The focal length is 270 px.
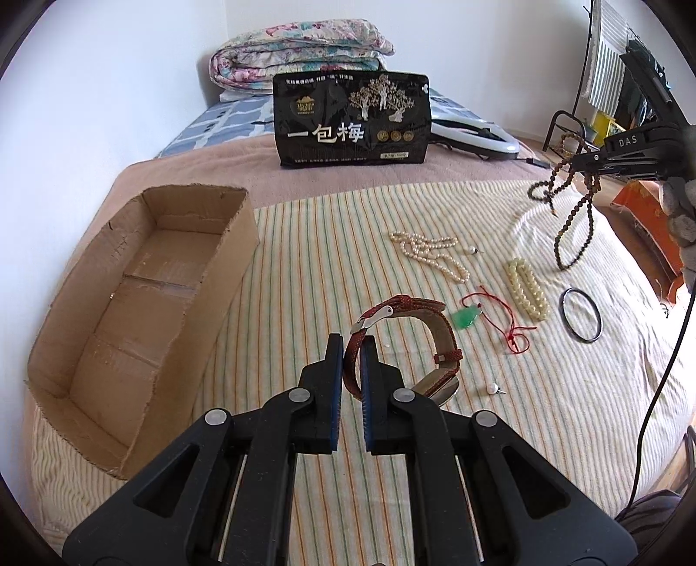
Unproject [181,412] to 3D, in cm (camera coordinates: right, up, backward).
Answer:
(-11.6, -9.5, -14.0)

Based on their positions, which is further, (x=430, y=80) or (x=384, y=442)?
(x=430, y=80)

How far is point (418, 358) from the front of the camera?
193mm

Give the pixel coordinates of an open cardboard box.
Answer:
[131,314]

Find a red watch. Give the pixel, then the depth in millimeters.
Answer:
(405, 344), 201 millimeters

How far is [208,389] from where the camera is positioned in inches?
6.78

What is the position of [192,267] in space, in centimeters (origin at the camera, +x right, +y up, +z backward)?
(-16.0, 0.7, -24.0)

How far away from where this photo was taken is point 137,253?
24.9cm

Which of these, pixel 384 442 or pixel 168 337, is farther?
pixel 168 337

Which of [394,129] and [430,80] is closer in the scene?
[394,129]

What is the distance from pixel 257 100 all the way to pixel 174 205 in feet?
2.603

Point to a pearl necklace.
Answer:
(430, 257)

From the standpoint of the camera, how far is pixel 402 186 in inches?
13.34

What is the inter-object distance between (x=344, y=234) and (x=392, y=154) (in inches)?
7.46

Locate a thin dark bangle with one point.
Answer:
(581,316)

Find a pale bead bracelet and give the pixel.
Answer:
(527,290)

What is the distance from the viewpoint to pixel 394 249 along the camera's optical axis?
269 millimetres

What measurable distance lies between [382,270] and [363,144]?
0.225 m

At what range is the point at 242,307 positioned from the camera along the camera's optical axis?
222 millimetres

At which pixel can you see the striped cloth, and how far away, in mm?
(305, 261), 256 mm

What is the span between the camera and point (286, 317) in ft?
0.708

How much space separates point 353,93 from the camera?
0.328 m

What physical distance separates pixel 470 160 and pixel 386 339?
1.303ft
